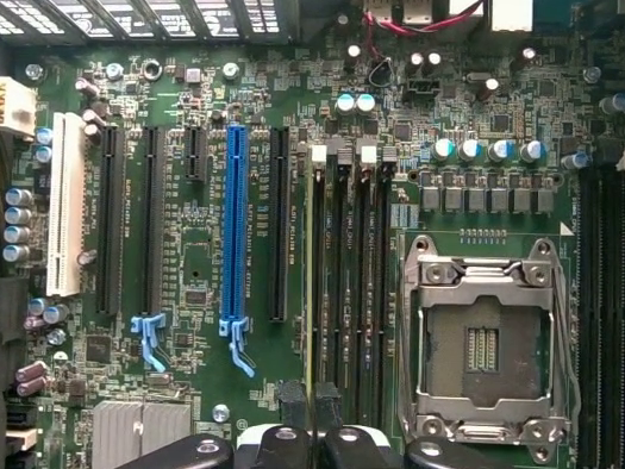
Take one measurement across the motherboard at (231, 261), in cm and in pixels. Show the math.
Real size ≈ 27.4 cm
Endpoints: (13, 265), (579, 255)
Size in pixels = √((579 - 13)² + (265 - 255)²) = 566 px
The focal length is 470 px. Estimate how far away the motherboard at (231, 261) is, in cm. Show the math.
Depth = focal length · real size / size in pixels = 470 · 27.4 / 566 = 22.8 cm
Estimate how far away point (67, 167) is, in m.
0.222
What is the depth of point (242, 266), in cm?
22.2
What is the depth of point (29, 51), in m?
0.237
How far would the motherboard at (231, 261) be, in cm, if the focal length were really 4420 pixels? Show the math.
Depth = focal length · real size / size in pixels = 4420 · 27.4 / 566 = 214.0 cm
